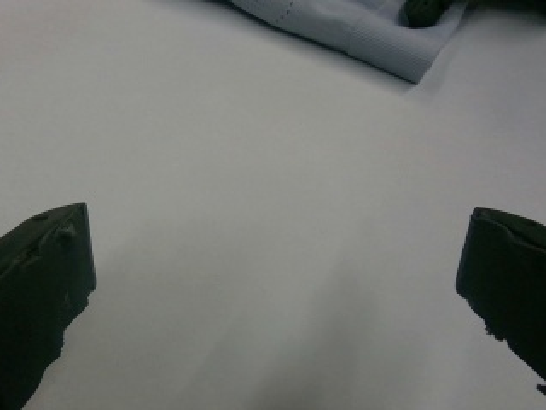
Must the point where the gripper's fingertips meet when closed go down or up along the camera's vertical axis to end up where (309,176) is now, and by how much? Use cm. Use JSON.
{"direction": "up", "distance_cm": 2.3}

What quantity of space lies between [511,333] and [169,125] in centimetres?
18.7

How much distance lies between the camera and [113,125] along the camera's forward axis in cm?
20.8

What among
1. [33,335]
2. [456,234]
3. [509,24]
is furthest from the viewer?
[509,24]

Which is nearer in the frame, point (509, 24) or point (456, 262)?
point (456, 262)

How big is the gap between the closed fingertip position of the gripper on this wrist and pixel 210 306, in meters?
0.058

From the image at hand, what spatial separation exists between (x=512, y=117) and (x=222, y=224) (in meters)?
0.204

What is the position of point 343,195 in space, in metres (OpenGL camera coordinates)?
(0.036, 0.005, -0.196)

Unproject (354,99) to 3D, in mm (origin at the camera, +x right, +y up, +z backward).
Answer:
(52, 68, -245)

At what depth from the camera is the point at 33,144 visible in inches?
7.60

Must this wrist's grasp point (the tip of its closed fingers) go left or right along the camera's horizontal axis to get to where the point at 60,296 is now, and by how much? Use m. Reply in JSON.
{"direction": "left", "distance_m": 0.042}

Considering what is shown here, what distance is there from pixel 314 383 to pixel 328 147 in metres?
0.127

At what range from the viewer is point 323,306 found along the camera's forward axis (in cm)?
15.8

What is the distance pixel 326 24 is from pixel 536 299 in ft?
0.772

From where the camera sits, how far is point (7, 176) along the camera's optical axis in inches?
7.02

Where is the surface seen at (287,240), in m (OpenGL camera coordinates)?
(0.006, -0.016, -0.176)

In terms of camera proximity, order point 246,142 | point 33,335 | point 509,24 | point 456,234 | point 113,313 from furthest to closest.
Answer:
point 509,24 → point 246,142 → point 456,234 → point 113,313 → point 33,335

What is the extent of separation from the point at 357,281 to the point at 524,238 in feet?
0.311

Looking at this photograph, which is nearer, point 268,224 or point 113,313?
point 113,313

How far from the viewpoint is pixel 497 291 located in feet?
0.270

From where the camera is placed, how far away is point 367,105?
0.799 ft

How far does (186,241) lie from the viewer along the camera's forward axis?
0.169m

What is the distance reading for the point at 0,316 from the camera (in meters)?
0.056

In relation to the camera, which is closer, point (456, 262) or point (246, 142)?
point (456, 262)

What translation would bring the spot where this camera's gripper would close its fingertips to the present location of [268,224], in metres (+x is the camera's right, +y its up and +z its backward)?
(-0.002, -0.002, -0.066)

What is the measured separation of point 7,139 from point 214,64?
137mm

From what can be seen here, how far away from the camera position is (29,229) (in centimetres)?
7.1
